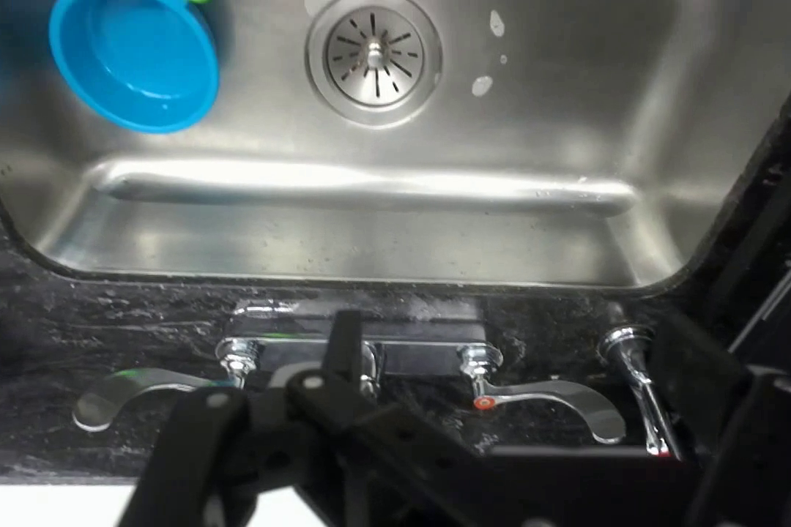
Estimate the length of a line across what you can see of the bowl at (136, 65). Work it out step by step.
Real size ≈ 12.5 cm
Edge pixels: (56, 66), (218, 66)
Size in pixels = 218 − 56 = 162 px
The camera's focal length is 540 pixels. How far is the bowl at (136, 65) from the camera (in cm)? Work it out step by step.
Depth = focal length × real size ÷ size in pixels = 540 × 12.5 ÷ 162 = 41.7 cm
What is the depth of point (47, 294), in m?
0.445
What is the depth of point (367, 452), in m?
0.090
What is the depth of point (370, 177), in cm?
53.3
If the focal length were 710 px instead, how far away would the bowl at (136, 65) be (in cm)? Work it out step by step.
Depth = focal length × real size ÷ size in pixels = 710 × 12.5 ÷ 162 = 54.8 cm
